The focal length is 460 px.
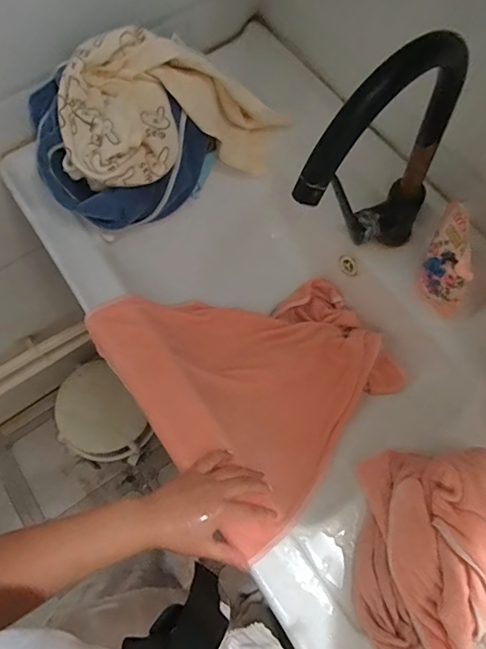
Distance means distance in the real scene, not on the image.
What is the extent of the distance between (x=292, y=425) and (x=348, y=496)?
0.360 feet

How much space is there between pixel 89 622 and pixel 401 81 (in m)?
0.502

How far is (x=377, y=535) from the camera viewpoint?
0.488 meters

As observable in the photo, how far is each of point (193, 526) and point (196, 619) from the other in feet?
0.351

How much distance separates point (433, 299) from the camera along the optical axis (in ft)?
1.919

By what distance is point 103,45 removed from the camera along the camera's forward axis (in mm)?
519

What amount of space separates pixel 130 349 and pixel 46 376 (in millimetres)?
664

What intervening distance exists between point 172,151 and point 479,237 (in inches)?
15.60

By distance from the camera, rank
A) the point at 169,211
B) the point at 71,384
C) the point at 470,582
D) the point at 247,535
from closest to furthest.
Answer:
the point at 470,582 → the point at 247,535 → the point at 169,211 → the point at 71,384

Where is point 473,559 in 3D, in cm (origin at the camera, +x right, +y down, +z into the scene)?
(20.4, 20.7, 41.7)

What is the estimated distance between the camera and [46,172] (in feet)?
1.878

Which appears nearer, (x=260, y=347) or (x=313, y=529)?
(x=313, y=529)

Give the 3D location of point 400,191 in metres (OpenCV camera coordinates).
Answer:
(0.187, -0.158, 0.553)

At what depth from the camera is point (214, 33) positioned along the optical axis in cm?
71.1

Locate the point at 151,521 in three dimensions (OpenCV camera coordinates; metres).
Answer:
(-0.086, 0.185, 0.438)

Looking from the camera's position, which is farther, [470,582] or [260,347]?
[260,347]

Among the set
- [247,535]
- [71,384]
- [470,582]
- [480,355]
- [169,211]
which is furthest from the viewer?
[71,384]

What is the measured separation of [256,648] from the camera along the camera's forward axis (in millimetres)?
412

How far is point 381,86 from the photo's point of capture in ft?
1.044

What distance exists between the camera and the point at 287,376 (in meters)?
0.628

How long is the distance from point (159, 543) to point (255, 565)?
0.353 ft

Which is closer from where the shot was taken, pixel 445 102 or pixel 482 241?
pixel 445 102

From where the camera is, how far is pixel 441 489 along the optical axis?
44.8 cm
